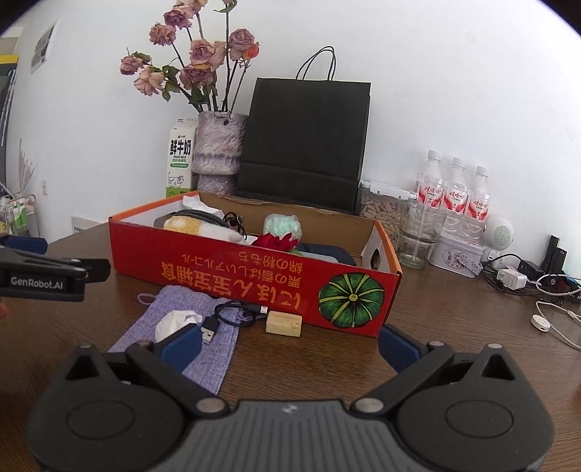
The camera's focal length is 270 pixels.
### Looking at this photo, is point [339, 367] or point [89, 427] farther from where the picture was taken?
Probably point [339, 367].

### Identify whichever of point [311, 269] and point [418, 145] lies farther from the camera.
Farther: point [418, 145]

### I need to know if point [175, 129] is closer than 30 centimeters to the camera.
No.

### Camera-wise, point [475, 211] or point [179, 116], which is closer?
Pretty sure it's point [475, 211].

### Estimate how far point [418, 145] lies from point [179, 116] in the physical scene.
It comes to 66.5 centimeters.

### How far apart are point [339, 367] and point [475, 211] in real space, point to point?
Around 50.4 centimeters, point to point.

